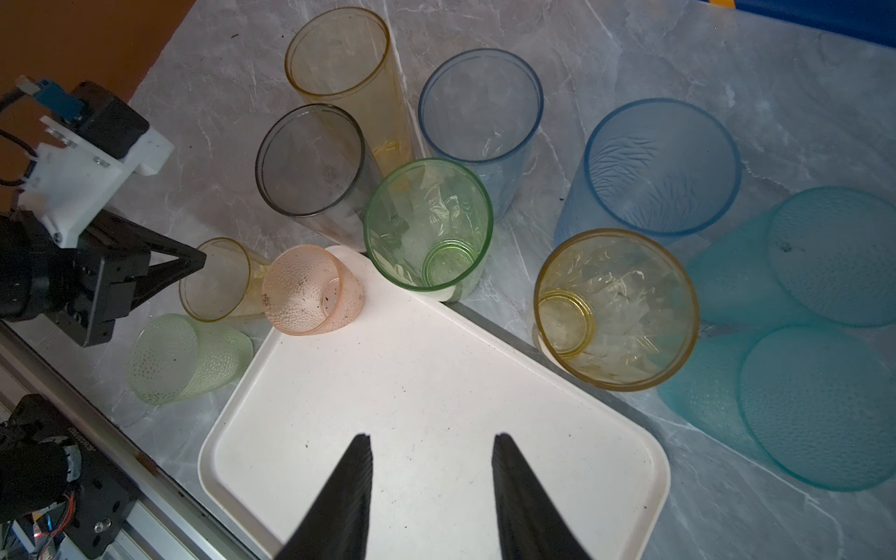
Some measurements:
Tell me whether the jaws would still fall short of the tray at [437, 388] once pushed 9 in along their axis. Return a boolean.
false
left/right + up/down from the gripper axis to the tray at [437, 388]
right 0.1 in, then down 5.8 in
